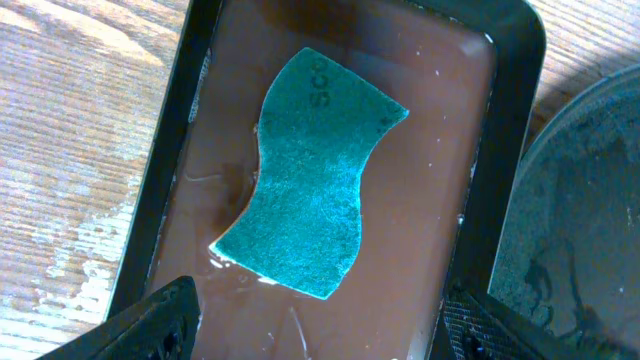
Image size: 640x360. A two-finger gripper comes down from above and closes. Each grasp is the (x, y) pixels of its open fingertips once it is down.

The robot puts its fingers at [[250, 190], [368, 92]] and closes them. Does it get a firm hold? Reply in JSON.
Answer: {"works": false, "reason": "finger_hits_object"}

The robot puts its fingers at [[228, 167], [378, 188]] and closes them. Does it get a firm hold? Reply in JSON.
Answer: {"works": true}

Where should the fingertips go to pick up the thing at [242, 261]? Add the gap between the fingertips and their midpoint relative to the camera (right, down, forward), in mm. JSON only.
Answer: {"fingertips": [[232, 147], [376, 199]], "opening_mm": 88, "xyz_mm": [-8, -3, 184]}

